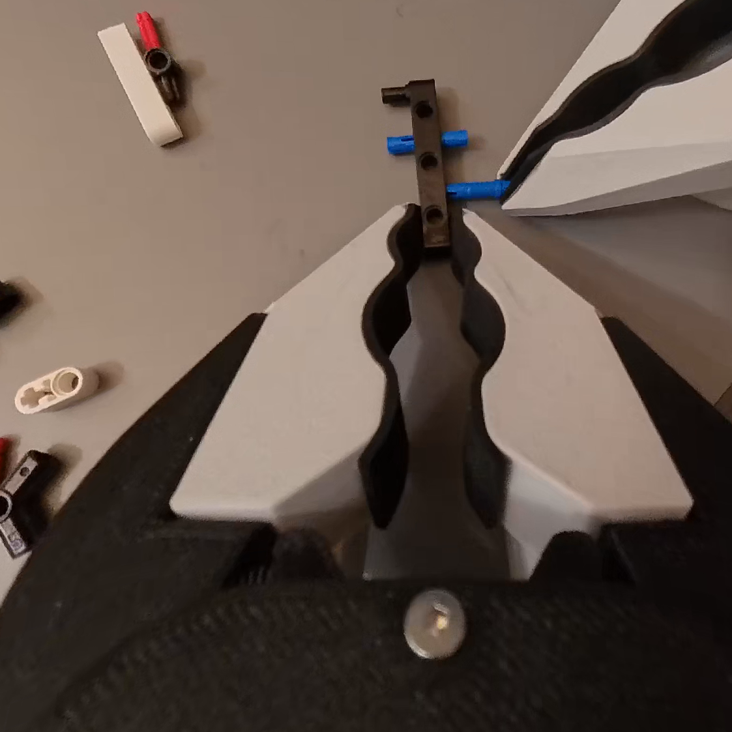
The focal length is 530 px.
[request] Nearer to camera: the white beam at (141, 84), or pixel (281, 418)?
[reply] pixel (281, 418)
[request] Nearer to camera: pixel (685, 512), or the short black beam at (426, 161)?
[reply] pixel (685, 512)
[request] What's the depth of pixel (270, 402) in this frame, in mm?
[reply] 83
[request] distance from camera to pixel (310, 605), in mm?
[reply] 58
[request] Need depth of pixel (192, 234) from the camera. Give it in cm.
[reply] 15.1
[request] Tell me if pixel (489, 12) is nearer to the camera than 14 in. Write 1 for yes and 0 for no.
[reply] 1
